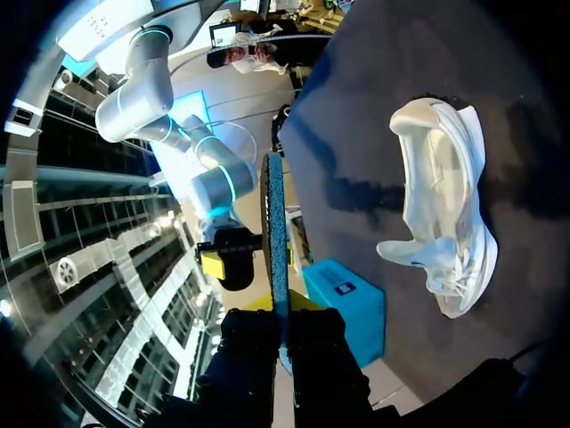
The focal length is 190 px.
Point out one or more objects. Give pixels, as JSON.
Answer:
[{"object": "insole", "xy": [278, 232]}]

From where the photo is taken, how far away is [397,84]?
200 mm

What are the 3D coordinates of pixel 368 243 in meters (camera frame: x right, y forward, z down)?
(0.223, 0.459, 0.067)

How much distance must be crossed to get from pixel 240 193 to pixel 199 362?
6450 mm

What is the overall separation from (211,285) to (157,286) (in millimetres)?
2537

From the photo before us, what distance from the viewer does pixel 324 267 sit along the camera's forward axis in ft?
2.320

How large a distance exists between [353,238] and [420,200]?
367 mm

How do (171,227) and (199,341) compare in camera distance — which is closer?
(199,341)

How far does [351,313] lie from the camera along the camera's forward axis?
407 mm

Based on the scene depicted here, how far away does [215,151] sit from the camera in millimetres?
483

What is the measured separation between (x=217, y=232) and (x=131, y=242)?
17.618 ft

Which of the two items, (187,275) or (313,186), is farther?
(187,275)

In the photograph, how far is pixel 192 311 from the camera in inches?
216.75

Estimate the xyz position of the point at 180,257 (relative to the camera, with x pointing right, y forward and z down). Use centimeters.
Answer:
(-374.4, 600.6, 140.7)

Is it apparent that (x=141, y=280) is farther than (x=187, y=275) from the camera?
No

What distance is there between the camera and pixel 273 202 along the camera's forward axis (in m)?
0.080

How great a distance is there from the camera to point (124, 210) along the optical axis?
12.935 ft

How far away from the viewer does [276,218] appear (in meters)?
0.080
